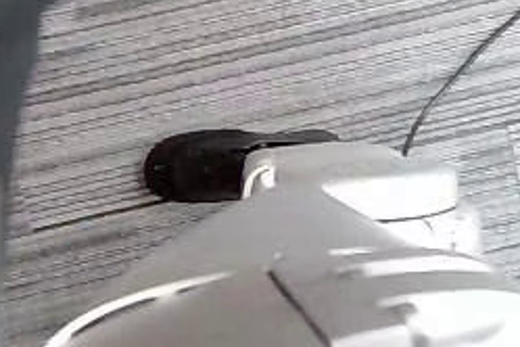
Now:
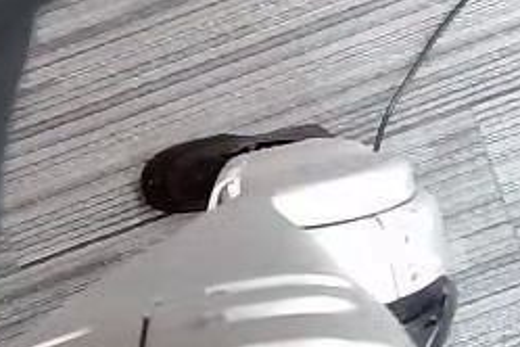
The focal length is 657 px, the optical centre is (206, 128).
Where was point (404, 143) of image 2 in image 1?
[435, 153]
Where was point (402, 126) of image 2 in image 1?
[434, 136]
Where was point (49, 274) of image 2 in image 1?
[61, 242]
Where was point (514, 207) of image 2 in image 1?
out of view
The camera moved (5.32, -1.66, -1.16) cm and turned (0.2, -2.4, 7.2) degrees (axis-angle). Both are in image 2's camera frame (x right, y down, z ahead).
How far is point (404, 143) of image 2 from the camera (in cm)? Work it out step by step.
Match in image 1: (435, 153)
Lens distortion: small
With the camera's turn undone = (435, 153) rotated by (-0.2, 2.4, -7.2) degrees = (468, 125)
Parallax in x = 468 - 404 = 64 px
Pixels from centre = 468 - 206 = 262 px
Depth = (focal length * move right - pixels from centre * move ahead) / parallax = (657 * 5.32 - 262 * (-1.16)) / 64 = (3495.24 - (-303.92)) / 64 = 3799.16 / 64 = 59.4 cm
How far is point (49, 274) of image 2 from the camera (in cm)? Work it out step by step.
Match in image 1: (61, 242)
Lens distortion: small
With the camera's turn undone = (61, 242) rotated by (-0.2, 2.4, -7.2) degrees = (105, 259)
Parallax in x = 105 - 49 = 56 px
Pixels from centre = 105 - 206 = -101 px
Depth = (focal length * move right - pixels from centre * move ahead) / parallax = (657 * 5.32 - (-101) * (-1.16)) / 56 = (3495.24 - 117.16) / 56 = 3378.08 / 56 = 60.3 cm
